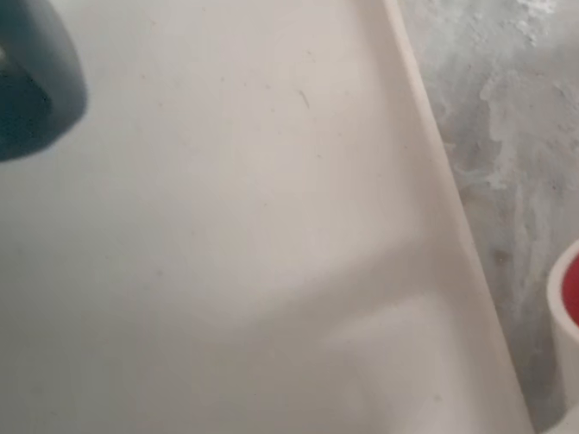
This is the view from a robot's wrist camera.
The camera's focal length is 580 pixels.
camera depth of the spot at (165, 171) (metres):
0.121
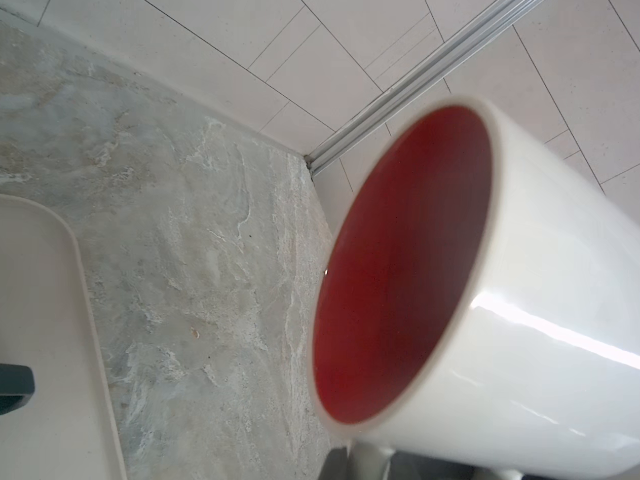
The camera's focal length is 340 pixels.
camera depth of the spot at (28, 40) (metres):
0.372
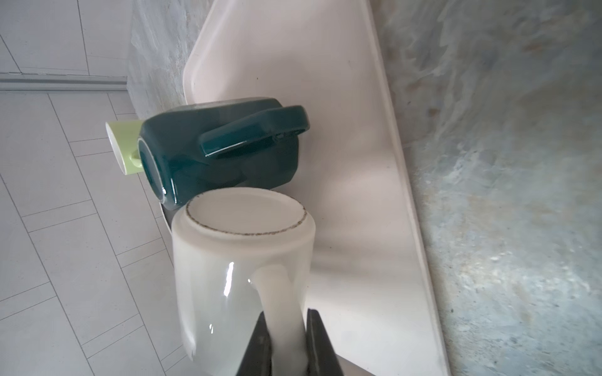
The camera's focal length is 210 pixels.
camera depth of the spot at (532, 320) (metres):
0.118
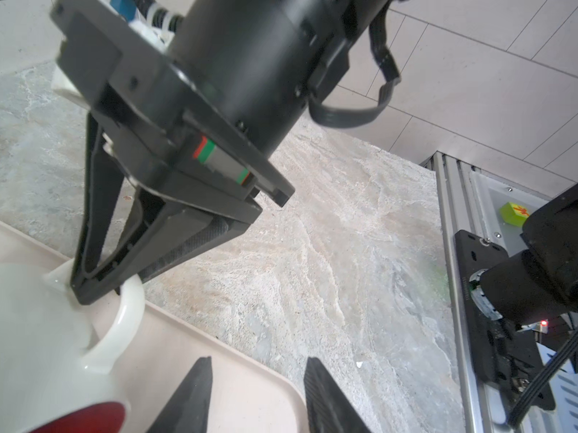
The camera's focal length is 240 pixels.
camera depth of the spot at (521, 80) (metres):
0.439
